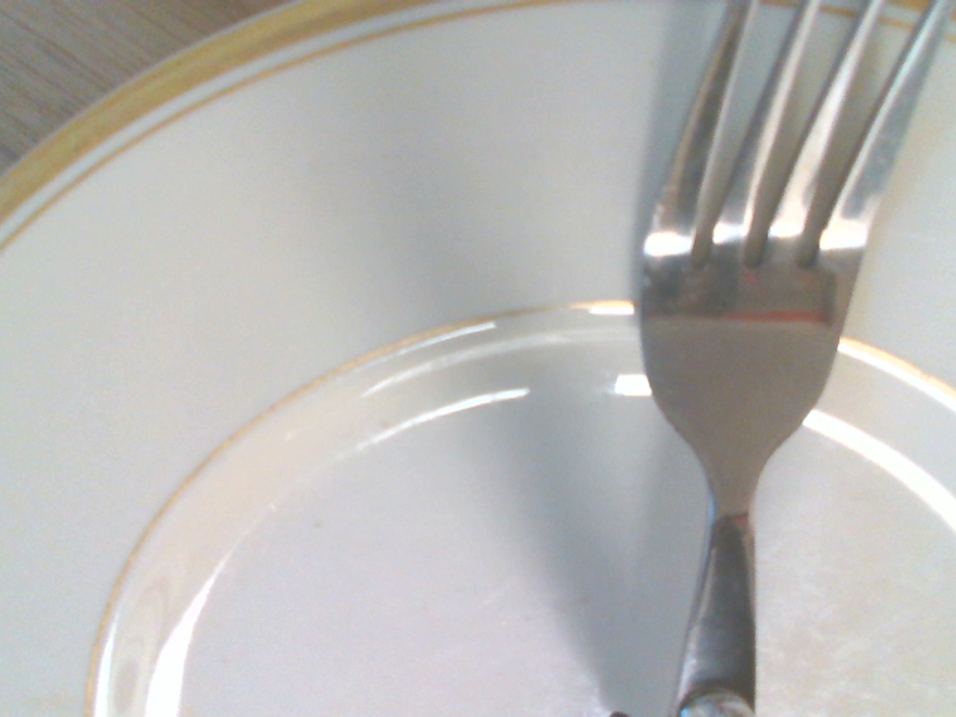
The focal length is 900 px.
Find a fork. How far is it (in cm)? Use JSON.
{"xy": [749, 277], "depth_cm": 11.6}
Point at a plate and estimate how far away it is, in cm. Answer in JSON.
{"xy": [339, 179], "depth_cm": 11.1}
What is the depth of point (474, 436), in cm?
13.2
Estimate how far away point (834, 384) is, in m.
0.126
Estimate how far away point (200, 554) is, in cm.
14.0
